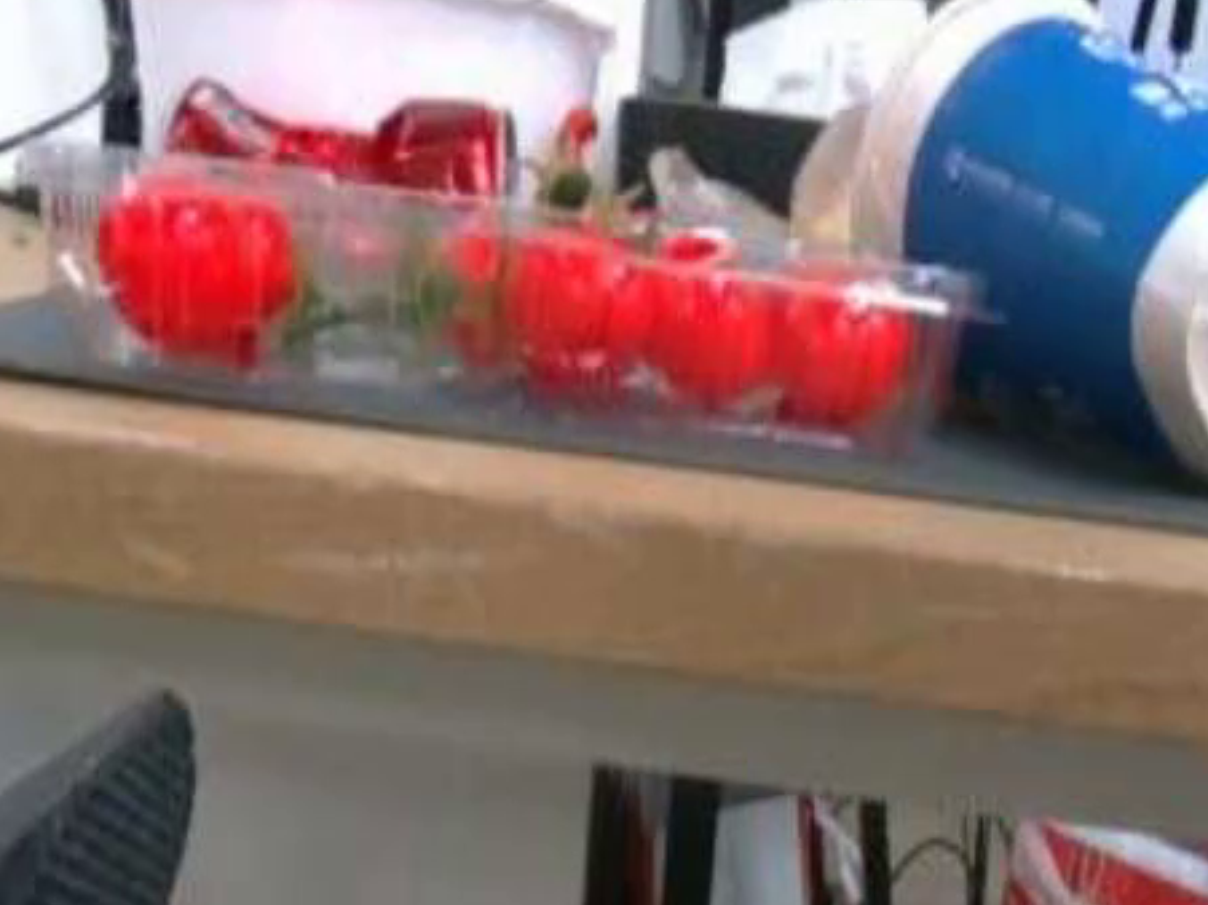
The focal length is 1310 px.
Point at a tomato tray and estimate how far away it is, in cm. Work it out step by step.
Position in the image: (188, 261)
Edges: (48, 246), (951, 359)
Apparent size = sqrt((951 - 48)**2 + (359 - 246)**2) = 910 px
Physical size ~ 17.6 cm
Depth = focal length * physical size / apparent size = 1310 * 17.6 / 910 = 25.3 cm
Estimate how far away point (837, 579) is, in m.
0.21
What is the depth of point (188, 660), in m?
0.23
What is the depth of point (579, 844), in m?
0.92
